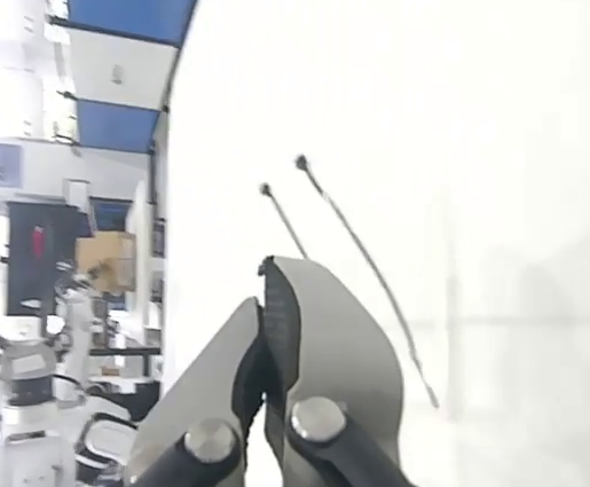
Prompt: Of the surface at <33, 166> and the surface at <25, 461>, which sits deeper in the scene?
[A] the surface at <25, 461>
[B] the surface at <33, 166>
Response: [B]

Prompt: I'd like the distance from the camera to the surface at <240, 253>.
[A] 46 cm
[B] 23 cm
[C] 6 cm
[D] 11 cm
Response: [A]

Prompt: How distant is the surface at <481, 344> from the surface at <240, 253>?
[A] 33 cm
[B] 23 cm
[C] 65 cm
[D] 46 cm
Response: [A]

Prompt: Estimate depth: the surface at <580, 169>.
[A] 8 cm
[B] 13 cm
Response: [B]

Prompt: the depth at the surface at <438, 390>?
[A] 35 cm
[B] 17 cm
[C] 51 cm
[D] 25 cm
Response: [B]

